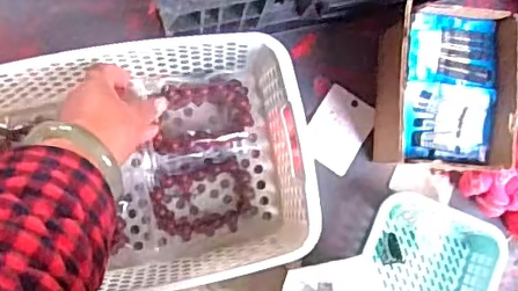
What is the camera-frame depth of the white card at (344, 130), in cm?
63.7
